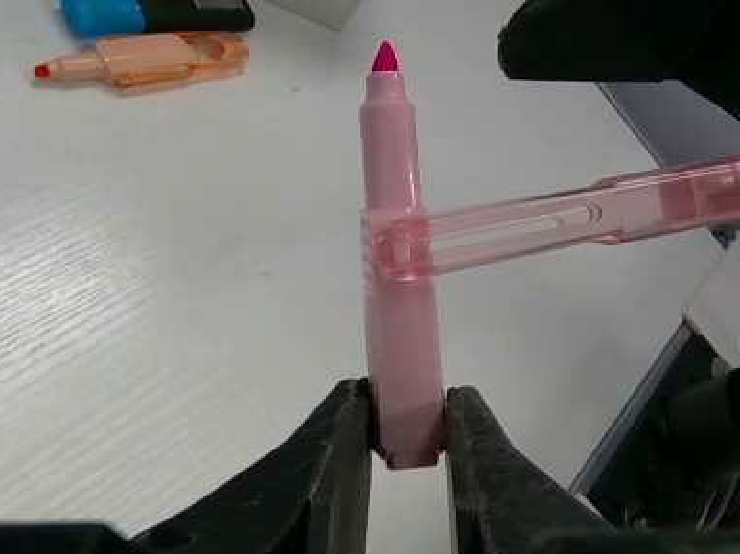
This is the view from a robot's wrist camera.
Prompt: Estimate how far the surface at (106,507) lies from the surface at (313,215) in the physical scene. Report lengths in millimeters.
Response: 185 mm

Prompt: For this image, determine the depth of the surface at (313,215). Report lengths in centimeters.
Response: Maybe 41.2 cm.

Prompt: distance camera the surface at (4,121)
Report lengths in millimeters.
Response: The camera is 346 mm from the surface at (4,121).

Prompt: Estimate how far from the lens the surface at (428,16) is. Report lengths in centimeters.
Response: Roughly 56.1 cm.

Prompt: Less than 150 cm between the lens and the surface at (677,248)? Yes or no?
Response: yes

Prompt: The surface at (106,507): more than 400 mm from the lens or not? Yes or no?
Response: no

